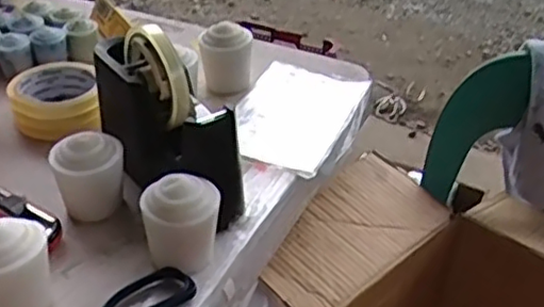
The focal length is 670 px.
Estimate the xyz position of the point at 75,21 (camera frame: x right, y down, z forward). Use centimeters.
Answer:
(-22.8, -15.3, 78.8)

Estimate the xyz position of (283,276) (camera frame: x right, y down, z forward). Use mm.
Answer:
(12, 120, 649)

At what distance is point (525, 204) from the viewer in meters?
0.780

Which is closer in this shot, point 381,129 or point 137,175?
point 137,175

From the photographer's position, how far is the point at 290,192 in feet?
1.992

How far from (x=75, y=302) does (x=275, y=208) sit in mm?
186

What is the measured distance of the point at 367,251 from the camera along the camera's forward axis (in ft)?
2.281

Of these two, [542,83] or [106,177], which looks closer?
[106,177]

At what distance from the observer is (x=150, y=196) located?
488 mm

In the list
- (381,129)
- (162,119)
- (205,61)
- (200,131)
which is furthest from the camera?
(381,129)

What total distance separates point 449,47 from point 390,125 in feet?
1.875

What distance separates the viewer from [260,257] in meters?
0.566

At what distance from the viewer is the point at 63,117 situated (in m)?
0.668

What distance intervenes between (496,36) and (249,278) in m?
2.374

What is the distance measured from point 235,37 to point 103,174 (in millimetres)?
248

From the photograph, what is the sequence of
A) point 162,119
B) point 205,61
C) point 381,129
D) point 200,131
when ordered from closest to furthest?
1. point 200,131
2. point 162,119
3. point 205,61
4. point 381,129

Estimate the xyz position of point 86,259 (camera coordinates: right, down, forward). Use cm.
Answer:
(-14.2, 8.2, 52.2)

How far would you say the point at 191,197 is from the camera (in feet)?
1.568

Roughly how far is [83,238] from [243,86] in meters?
0.270

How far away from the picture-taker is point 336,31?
2.648 m

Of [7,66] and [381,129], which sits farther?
[381,129]

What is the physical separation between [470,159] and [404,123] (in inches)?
13.75

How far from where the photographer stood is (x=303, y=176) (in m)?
0.611
